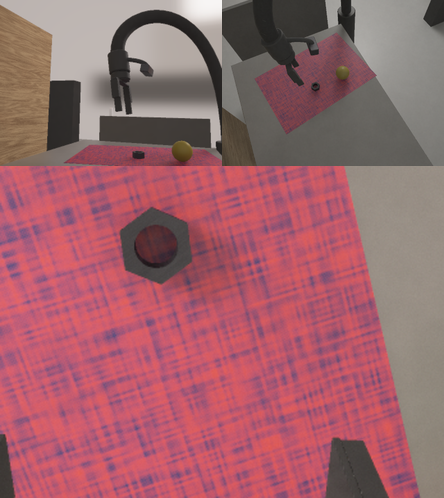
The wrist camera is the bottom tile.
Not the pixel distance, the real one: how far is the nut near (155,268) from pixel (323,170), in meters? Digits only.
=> 0.100
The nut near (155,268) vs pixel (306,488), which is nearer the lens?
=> nut near (155,268)
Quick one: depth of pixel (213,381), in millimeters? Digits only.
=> 268
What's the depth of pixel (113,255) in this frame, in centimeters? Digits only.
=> 24.2
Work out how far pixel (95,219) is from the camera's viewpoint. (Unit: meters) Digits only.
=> 0.236
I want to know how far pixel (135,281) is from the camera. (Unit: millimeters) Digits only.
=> 247
